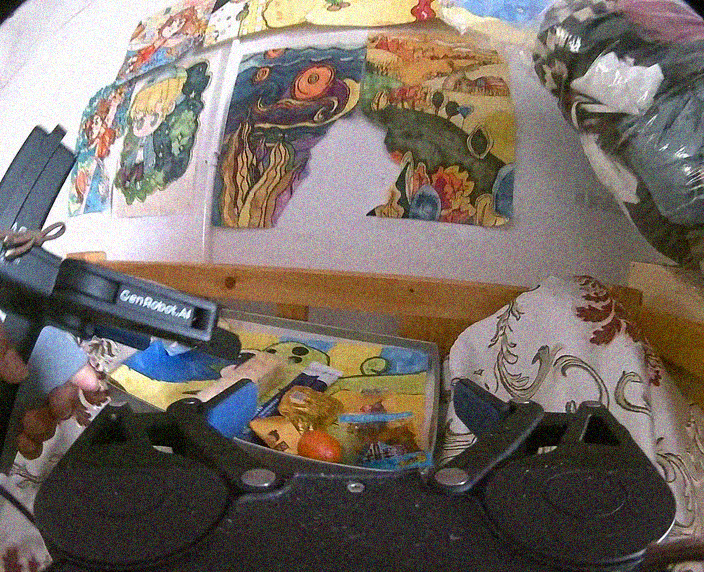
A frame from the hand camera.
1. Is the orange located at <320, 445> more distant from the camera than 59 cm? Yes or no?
no
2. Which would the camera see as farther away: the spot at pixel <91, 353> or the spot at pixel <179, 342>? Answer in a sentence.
Comparing the spot at pixel <179, 342> and the spot at pixel <91, 353>, the more distant object is the spot at pixel <91, 353>.
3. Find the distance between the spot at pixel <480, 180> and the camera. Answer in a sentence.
Relative to the camera, the spot at pixel <480, 180> sits at a depth of 48 cm.
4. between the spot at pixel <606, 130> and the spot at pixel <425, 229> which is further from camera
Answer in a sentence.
Out of the spot at pixel <606, 130> and the spot at pixel <425, 229>, the one further from the camera is the spot at pixel <425, 229>.
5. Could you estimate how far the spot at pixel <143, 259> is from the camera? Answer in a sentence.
The camera sees the spot at pixel <143, 259> at a depth of 60 cm.
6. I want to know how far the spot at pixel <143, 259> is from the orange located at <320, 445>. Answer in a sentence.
The straight-line distance between the spot at pixel <143, 259> and the orange located at <320, 445> is 60 cm.
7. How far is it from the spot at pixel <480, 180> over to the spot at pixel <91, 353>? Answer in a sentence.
In the real scene, the spot at pixel <480, 180> and the spot at pixel <91, 353> are separated by 63 cm, point to point.
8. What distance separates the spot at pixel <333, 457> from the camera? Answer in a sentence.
In camera coordinates, the spot at pixel <333, 457> has a depth of 23 cm.
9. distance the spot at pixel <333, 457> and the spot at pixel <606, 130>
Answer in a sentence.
distance from the spot at pixel <333, 457> to the spot at pixel <606, 130> is roughly 45 cm
